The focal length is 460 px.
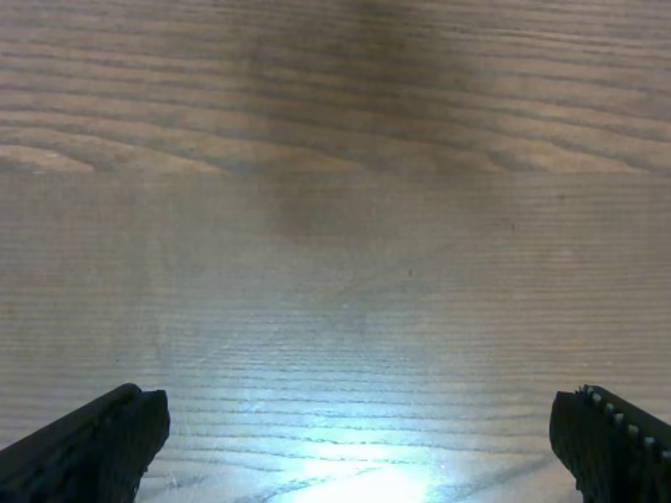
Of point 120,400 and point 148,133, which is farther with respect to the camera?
point 148,133

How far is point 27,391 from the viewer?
272 mm

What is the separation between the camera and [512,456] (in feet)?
0.908

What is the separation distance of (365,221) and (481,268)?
0.258 ft

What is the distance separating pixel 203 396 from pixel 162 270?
79 mm

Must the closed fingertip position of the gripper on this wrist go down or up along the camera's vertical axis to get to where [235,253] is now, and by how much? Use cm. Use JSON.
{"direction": "up", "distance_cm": 3.3}

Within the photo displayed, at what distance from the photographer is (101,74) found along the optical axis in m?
0.279

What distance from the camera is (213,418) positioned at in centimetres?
27.4

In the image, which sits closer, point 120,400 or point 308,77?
point 120,400

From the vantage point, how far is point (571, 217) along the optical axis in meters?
0.283

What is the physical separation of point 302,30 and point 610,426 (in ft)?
0.900

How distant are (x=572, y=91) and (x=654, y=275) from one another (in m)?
0.132

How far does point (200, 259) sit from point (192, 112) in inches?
3.50

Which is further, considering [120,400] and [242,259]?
[242,259]

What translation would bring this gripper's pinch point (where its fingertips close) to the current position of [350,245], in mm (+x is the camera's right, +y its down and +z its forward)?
(5, -38, 184)

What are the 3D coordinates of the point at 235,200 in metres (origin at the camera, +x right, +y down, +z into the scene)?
(-0.060, -0.031, 0.278)

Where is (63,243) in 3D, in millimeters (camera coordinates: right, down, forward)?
(-159, -5, 275)

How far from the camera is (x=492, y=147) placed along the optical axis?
28.3cm

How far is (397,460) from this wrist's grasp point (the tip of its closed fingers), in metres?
0.206

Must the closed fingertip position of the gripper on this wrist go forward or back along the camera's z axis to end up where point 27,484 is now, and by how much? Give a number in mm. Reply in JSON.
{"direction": "back", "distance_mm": 30}

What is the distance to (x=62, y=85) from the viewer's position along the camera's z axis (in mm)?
279

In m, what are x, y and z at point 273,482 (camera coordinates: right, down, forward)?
(-0.037, 0.139, 0.273)

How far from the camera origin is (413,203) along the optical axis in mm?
281

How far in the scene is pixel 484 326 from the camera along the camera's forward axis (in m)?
0.279

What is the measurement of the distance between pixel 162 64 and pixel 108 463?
0.256 metres
